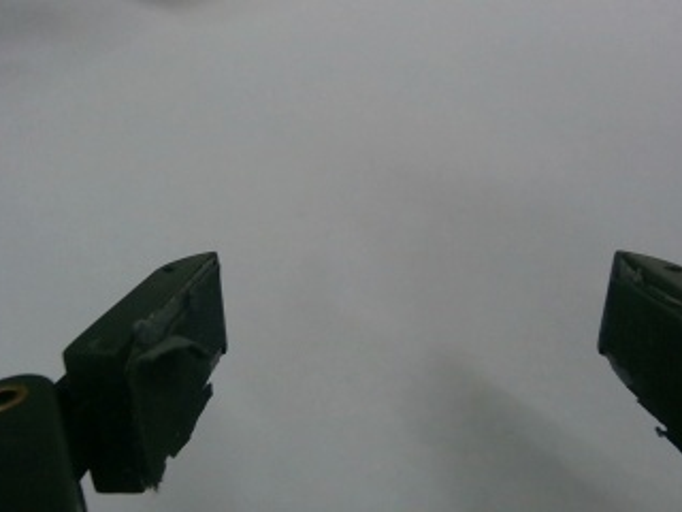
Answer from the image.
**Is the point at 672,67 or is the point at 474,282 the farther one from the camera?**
the point at 672,67

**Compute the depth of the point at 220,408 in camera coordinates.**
14.9 cm

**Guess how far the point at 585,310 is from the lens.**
14.4 cm

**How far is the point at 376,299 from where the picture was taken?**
16.1 cm

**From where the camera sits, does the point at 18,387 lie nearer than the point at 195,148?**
yes

